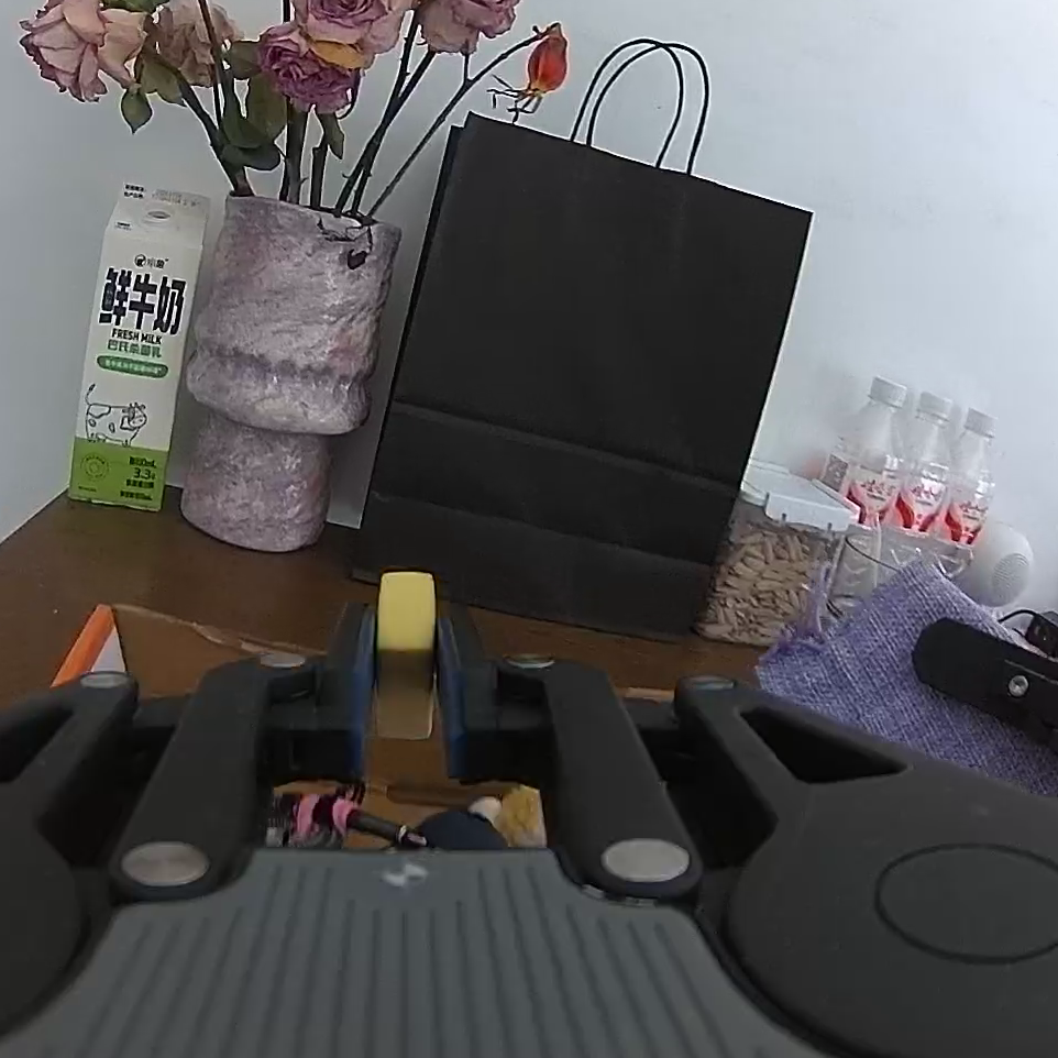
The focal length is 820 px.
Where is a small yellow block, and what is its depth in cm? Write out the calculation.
Pixel: (408, 637)
Edges: (405, 572), (405, 740)
Span in pixels = 740 - 572 = 168 px
True span ≈ 2.7 cm
Distance from the camera = focal length · true span / span in pixels = 820 · 2.7 / 168 = 13.2 cm
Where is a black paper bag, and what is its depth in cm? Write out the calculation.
Pixel: (579, 367)
Edges: (521, 616), (635, 160)
Span in pixels = √((635 - 521)² + (616 - 160)²) = 470 px
True span ≈ 32.8 cm
Distance from the camera = focal length · true span / span in pixels = 820 · 32.8 / 470 = 57.2 cm
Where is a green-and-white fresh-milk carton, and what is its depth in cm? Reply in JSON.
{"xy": [135, 352], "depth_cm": 55.8}
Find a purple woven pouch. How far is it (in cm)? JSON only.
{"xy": [900, 675], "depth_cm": 18.8}
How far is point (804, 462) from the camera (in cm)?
66.2
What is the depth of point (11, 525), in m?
0.692
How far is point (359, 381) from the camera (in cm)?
56.7
